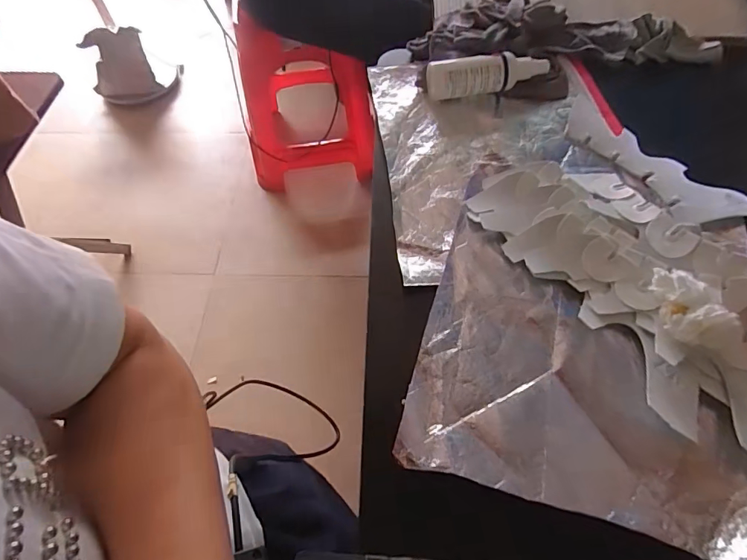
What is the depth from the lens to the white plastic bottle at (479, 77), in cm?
47.9
